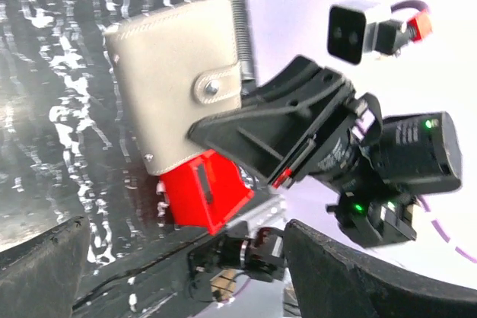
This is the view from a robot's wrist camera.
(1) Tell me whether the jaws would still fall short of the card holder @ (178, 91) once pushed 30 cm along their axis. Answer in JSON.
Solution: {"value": false}
